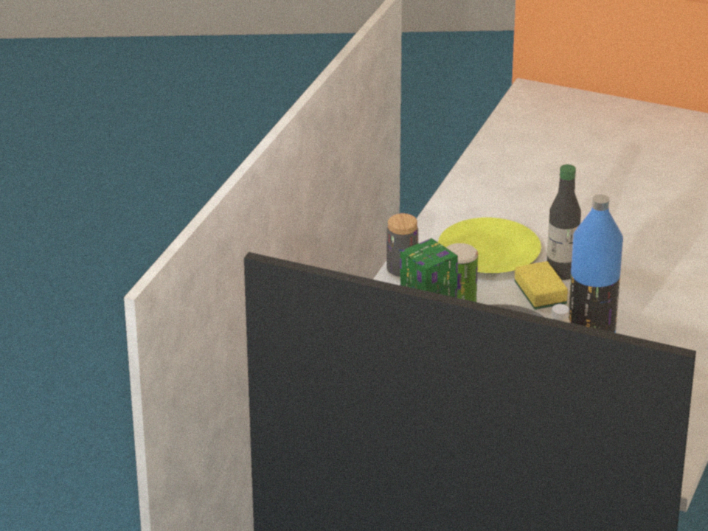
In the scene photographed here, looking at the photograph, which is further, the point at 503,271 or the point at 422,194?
the point at 422,194

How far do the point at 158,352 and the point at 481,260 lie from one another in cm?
66.6

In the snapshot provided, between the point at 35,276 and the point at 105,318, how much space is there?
290mm

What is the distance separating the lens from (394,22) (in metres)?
4.796

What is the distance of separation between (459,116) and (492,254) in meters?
2.340

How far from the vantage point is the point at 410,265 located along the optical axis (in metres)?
3.750

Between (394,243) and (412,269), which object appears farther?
(394,243)

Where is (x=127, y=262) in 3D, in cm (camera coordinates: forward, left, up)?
(579.6, 61.4, 0.9)

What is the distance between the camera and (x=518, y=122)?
15.124 ft

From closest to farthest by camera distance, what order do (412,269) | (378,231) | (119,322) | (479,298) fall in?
(412,269) → (479,298) → (378,231) → (119,322)

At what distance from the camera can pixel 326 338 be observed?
3497 mm

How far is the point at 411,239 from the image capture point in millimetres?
4059

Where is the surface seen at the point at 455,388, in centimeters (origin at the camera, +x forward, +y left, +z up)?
(344.8, -16.3, -19.8)

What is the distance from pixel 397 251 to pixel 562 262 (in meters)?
0.315

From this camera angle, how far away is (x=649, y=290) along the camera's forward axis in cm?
406.7

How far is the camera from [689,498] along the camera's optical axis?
140.46 inches

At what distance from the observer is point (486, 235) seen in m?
4.224

